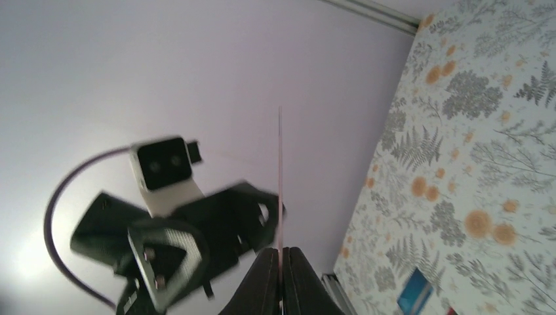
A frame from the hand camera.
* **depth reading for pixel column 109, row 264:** 29.8 cm.
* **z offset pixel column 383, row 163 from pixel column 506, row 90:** 26.8 cm.
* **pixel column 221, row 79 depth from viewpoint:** 68.1 cm.
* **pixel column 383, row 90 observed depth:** 74.3 cm.
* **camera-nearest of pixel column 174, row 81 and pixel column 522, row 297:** Pixel column 522, row 297.
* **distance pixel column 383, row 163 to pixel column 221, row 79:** 44.4 cm.
